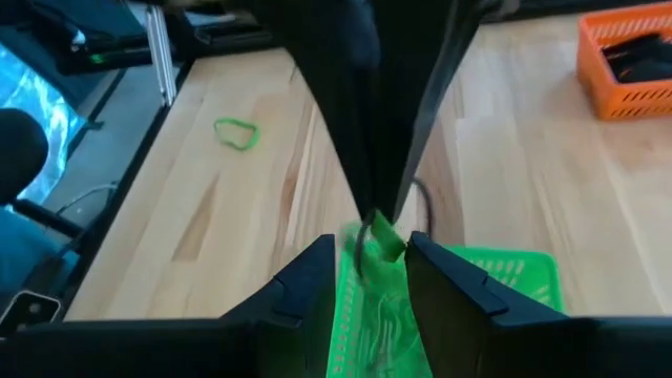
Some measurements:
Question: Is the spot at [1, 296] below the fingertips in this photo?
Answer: Yes.

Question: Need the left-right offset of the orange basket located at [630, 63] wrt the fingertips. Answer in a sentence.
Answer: Compared with the fingertips, the orange basket located at [630, 63] sits off to the side by 28.3 cm right.

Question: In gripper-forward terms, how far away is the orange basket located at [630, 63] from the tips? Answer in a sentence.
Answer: Counting only the direction the gripper points, the orange basket located at [630, 63] is ahead of the jaw tips by 27.4 cm.

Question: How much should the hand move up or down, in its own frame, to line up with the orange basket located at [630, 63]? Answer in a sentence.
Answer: The vertical component of the orange basket located at [630, 63]'s offset from the gripper axis, in the wrist image, is 5.5 cm up.

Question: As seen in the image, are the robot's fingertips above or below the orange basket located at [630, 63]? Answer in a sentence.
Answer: In the image, the robot's fingertips are below the orange basket located at [630, 63].

